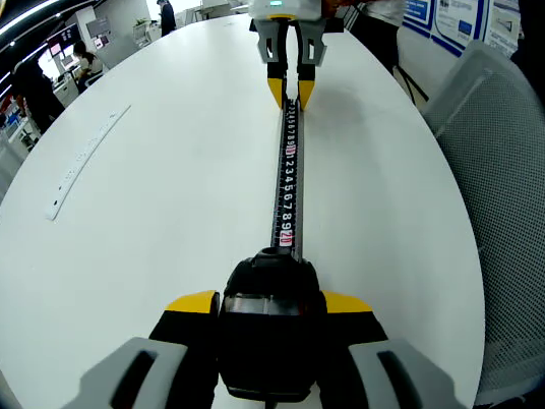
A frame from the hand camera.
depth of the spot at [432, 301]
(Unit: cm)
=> roughly 13 cm
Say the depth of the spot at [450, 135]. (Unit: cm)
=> roughly 23 cm
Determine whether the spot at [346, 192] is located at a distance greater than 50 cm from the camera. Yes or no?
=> no
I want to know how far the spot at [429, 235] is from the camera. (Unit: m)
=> roughly 0.17 m
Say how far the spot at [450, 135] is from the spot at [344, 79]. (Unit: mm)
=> roughly 221 mm
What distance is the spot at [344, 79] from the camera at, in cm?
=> roughly 34 cm
